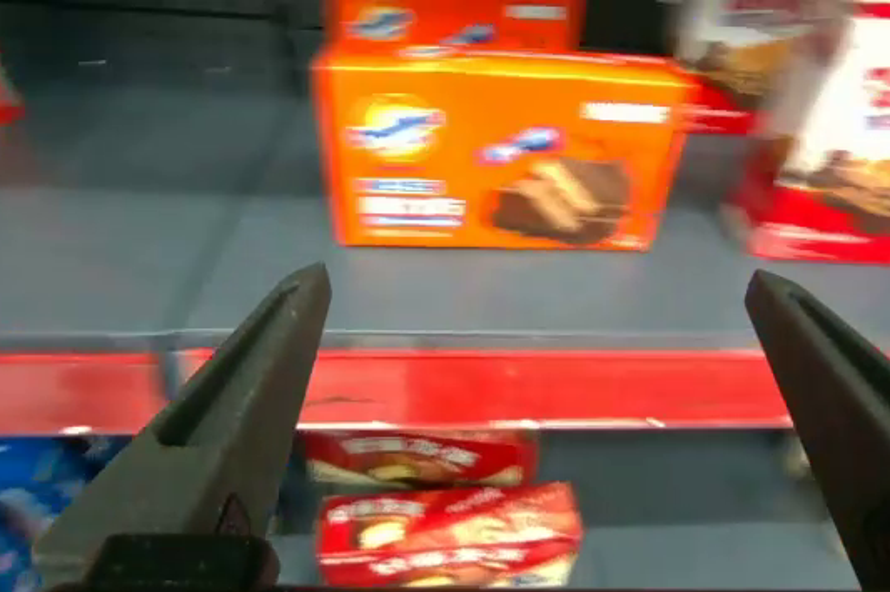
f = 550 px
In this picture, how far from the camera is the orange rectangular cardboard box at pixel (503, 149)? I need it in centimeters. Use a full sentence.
In this image, the depth of the orange rectangular cardboard box at pixel (503, 149) is roughly 29 cm.
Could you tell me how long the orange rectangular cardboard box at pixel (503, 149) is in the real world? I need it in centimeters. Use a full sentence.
The longest side of the orange rectangular cardboard box at pixel (503, 149) is approximately 19 cm.
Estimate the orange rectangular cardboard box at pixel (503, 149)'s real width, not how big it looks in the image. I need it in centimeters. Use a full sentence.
The orange rectangular cardboard box at pixel (503, 149) is roughly 11 cm across.
